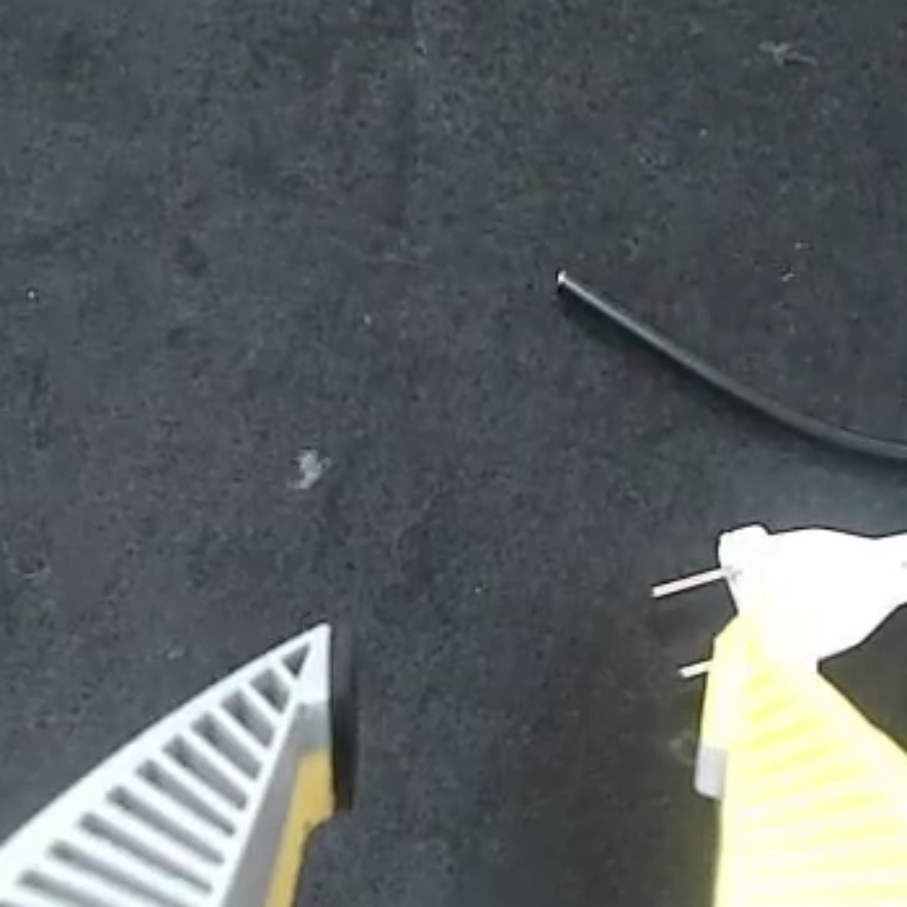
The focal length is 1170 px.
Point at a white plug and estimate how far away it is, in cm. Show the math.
Location: (820, 590)
Edge pixels: (856, 534), (857, 646)
Apparent span = √((857 − 856)² + (646 − 534)²) = 112 px
Actual span ≈ 1.7 cm
Distance from the camera = focal length × actual span / apparent span = 1170 × 1.7 / 112 = 17.8 cm
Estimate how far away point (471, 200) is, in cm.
20.1
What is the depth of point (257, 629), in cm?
18.2
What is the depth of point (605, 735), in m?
0.178
